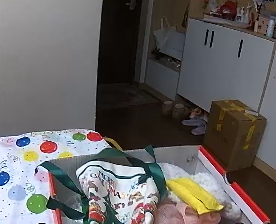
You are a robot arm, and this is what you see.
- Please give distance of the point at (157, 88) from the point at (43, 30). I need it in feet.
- 6.4 feet.
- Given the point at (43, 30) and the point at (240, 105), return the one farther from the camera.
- The point at (240, 105).
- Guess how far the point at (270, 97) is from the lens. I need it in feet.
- 5.8 feet.
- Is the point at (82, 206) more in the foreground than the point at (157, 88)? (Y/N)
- Y.
